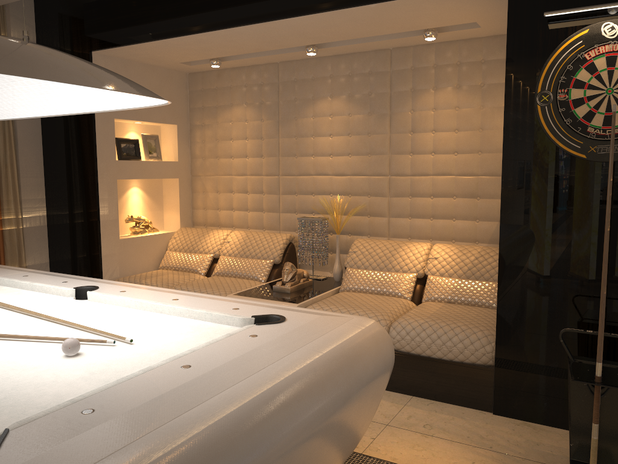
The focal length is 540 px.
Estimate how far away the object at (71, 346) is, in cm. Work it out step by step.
Edges: (61, 347), (80, 347)
Physical size ≈ 6.0 cm
Size in pixels = 80 − 61 = 19 px
Depth = focal length × physical size ÷ size in pixels = 540 × 6.0 ÷ 19 = 170.5 cm
